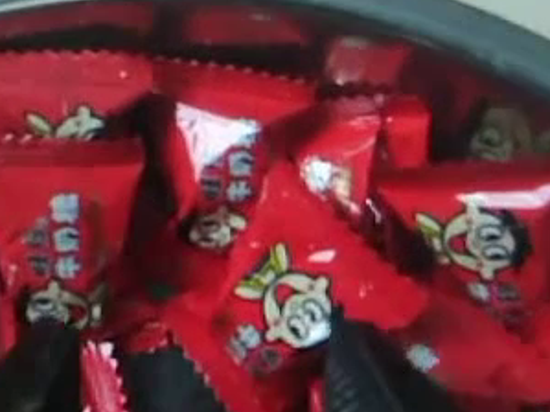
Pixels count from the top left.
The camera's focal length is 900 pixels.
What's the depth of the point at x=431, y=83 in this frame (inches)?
5.5
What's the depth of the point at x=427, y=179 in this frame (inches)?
5.5
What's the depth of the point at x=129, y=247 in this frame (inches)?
5.7
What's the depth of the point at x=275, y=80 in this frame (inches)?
5.6
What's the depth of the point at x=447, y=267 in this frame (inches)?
5.5
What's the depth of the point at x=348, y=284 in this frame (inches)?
5.3
